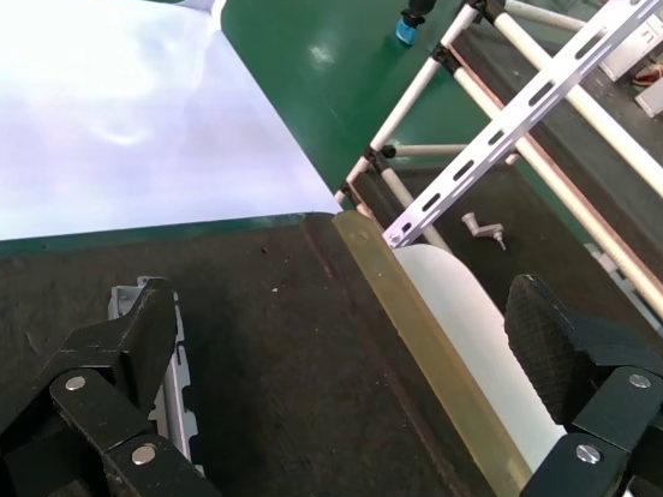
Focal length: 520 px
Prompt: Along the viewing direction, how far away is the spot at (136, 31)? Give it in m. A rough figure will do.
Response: 0.63 metres

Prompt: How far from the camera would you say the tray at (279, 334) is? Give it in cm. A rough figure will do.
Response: 32 centimetres

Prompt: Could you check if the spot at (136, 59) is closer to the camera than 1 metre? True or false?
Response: True

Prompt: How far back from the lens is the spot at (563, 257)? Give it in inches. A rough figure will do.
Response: 55 inches

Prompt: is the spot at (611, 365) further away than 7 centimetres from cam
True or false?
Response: True

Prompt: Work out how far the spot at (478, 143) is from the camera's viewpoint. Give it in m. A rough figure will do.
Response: 0.48 metres

